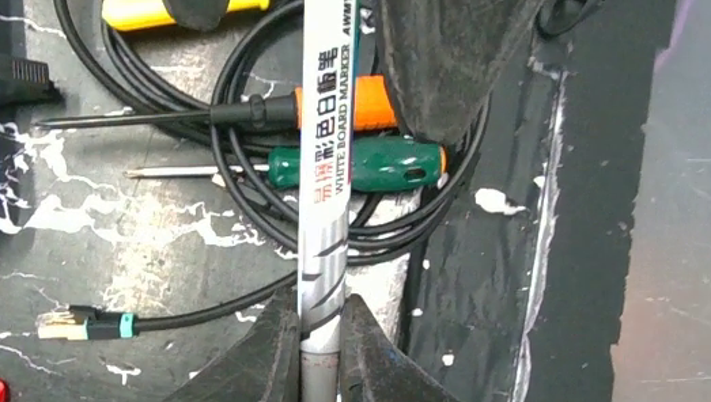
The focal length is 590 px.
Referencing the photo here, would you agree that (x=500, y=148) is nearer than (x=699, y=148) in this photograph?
Yes

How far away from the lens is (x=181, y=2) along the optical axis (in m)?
0.137

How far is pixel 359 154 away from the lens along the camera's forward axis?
0.955 ft

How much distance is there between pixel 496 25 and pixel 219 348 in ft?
0.803

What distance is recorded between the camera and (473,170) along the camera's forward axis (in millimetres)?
331

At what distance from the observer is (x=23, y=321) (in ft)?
0.908

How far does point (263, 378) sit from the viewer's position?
8.7cm

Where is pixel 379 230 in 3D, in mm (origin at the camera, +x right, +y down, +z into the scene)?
(12, 15, 299)

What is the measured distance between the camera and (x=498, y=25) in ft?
0.285

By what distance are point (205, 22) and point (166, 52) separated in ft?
0.592

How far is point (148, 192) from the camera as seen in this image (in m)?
0.297

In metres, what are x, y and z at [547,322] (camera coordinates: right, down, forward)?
(0.105, 0.067, 0.323)

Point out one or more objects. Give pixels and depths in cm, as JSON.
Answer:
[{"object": "network plug", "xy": [64, 326], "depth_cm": 26.8}, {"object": "white marker", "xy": [326, 131], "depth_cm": 11.3}]

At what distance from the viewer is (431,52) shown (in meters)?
0.081

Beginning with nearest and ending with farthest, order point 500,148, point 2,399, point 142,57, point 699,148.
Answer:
1. point 2,399
2. point 142,57
3. point 500,148
4. point 699,148

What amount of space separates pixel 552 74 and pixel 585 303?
0.132m

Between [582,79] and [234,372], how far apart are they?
1.034 feet

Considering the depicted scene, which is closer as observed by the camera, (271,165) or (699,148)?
(271,165)
